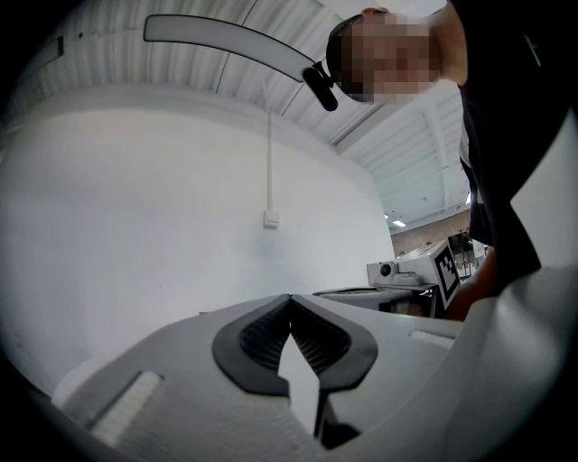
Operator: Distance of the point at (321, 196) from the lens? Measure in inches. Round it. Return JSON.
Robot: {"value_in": 46}
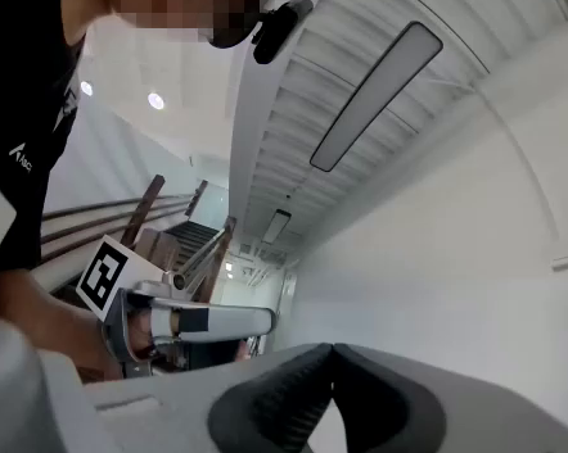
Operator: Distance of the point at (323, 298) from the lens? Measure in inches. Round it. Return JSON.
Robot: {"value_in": 83}
